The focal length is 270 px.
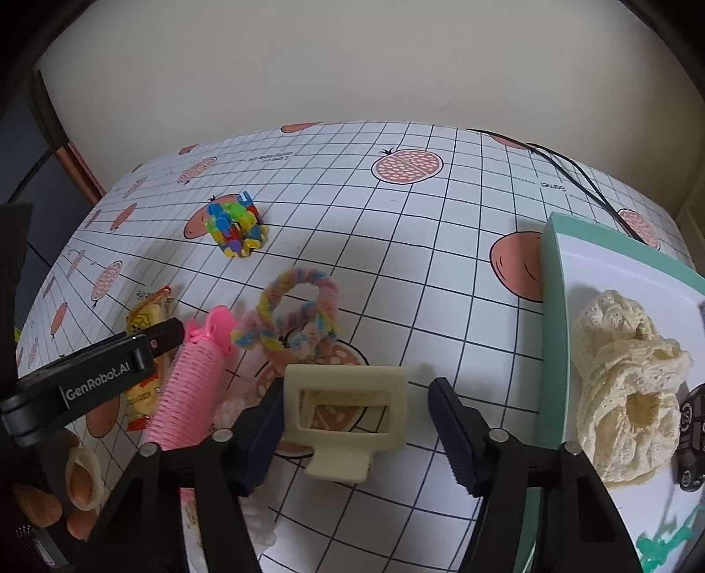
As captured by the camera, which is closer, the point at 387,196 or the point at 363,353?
the point at 363,353

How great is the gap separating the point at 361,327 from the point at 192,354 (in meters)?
0.09

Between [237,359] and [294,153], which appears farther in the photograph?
[294,153]

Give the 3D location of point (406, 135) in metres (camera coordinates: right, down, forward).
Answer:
(0.055, -0.198, 0.258)

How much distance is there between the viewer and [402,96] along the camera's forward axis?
0.984 feet

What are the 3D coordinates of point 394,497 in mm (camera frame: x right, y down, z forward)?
(17, 85, 102)

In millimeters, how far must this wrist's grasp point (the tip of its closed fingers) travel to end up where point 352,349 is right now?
21

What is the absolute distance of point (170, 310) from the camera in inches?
7.11

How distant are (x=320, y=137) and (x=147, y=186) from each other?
1.202 ft

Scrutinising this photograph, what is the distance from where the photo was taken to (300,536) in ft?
0.31

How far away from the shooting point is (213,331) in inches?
5.07

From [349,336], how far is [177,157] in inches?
21.88

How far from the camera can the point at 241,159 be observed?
0.976 feet

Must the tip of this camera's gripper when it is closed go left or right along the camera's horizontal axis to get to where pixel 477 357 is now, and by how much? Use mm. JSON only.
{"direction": "right", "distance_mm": 61}

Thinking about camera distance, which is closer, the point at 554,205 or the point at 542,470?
the point at 542,470

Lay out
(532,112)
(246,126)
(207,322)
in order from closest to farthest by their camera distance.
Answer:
(207,322)
(532,112)
(246,126)

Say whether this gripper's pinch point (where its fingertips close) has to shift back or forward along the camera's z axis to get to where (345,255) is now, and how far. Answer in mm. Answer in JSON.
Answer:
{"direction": "forward", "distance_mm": 47}

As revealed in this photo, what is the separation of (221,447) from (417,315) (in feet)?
0.38

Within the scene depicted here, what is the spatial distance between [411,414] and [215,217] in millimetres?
173

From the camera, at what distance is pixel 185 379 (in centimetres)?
10.3

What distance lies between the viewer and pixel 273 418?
9.0cm

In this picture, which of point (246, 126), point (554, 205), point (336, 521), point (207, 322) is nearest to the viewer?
point (336, 521)

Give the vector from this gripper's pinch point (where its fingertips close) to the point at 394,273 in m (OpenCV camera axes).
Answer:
(0.021, -0.059, 0.034)

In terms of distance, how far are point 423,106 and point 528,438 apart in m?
0.41

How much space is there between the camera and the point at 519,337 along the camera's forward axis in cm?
13.0

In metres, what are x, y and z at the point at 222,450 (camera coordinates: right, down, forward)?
(-0.039, 0.041, 0.064)

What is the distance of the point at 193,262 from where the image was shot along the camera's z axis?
20.5 cm
